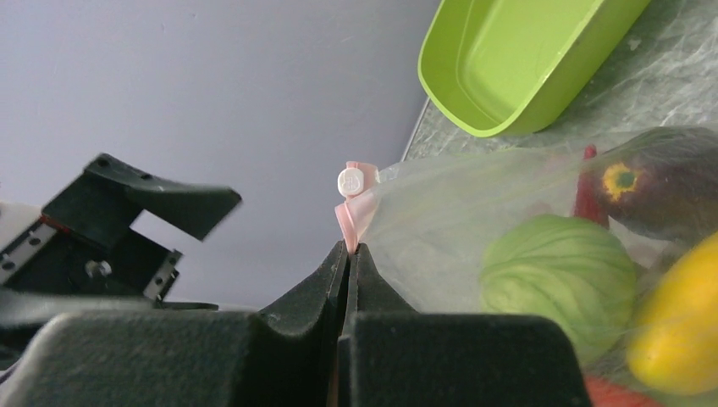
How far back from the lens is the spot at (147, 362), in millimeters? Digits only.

31

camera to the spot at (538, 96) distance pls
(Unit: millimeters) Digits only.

372

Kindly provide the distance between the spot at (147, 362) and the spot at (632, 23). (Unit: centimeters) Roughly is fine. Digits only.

48

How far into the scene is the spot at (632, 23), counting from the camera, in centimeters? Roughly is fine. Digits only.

36

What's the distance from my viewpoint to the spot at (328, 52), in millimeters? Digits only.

653

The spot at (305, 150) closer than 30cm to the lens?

No

